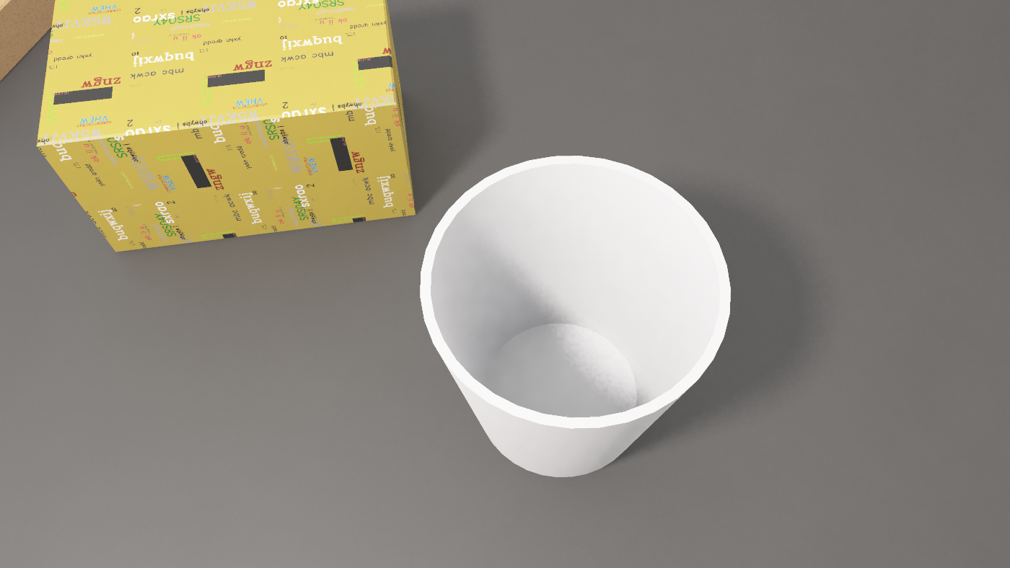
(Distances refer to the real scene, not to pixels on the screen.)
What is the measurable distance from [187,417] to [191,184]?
0.086 m

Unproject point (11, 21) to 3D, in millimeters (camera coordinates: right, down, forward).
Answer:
(-220, -117, 405)

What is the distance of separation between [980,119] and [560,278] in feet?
0.705

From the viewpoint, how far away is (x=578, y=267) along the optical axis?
1.049 feet

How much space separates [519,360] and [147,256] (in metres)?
0.158

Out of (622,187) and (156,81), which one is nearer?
(622,187)

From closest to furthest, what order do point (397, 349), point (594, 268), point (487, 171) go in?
1. point (594, 268)
2. point (397, 349)
3. point (487, 171)

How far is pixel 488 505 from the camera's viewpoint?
31.9 centimetres

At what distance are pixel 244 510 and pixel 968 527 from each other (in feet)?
0.825

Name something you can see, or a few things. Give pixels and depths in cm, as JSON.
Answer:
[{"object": "box", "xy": [224, 117], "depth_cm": 31.1}]

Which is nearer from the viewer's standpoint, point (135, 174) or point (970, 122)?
point (135, 174)

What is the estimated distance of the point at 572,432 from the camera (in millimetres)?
245

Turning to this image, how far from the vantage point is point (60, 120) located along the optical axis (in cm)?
31.1

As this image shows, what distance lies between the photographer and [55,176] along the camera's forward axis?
387 mm

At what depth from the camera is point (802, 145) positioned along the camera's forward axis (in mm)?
393

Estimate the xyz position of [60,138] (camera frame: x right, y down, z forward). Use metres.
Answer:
(-0.150, -0.049, 0.307)

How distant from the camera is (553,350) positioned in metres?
0.343

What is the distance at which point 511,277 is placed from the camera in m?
0.317
